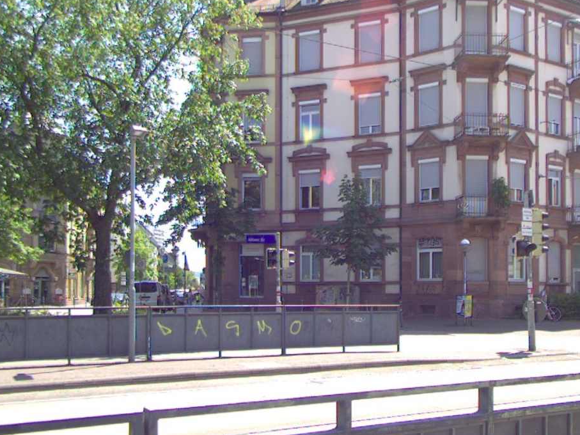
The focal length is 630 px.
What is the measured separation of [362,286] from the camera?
106 feet

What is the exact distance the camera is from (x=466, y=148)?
3057 cm

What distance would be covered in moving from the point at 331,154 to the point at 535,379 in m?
24.6

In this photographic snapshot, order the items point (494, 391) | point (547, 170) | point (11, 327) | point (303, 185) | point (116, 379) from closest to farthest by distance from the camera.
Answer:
point (494, 391) → point (116, 379) → point (11, 327) → point (547, 170) → point (303, 185)

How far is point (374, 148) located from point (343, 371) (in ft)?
75.8

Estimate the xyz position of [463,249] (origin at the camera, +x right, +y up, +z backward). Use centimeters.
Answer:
(841, -149, -3034)

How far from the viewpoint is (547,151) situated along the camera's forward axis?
32803 mm

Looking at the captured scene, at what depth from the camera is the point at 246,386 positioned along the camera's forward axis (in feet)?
29.6

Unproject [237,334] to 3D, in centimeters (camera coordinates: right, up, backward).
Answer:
(-105, -226, -1252)

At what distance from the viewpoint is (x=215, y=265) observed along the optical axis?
30.9m

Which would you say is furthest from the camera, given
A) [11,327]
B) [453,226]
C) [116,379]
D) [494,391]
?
[453,226]

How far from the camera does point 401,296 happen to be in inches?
1235

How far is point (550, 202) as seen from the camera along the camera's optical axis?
106ft

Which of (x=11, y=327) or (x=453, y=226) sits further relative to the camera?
(x=453, y=226)

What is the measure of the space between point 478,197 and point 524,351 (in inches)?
699

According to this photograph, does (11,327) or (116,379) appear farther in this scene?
(11,327)

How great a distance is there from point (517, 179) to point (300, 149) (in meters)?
11.2

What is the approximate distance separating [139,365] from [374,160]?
24259 mm

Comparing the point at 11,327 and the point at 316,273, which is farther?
the point at 316,273

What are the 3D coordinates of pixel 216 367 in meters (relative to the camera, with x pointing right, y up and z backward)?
(-1.21, -2.37, -10.20)

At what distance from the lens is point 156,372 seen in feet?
31.9

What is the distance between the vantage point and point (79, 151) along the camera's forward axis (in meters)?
21.2

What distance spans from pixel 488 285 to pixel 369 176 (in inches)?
322
